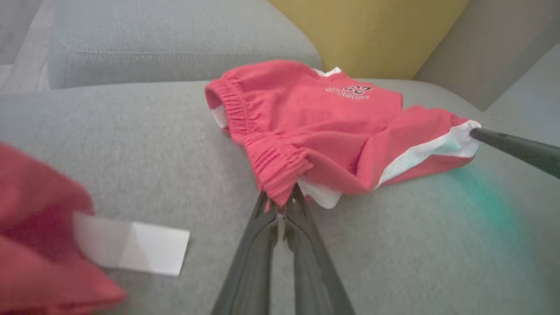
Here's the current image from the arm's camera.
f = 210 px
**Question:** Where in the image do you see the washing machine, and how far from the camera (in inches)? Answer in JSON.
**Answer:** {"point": null, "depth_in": null}

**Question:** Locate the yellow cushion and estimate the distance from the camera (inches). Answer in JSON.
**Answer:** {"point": [372, 35], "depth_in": 19.3}

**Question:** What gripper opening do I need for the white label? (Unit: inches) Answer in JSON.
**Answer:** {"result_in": 1.0}

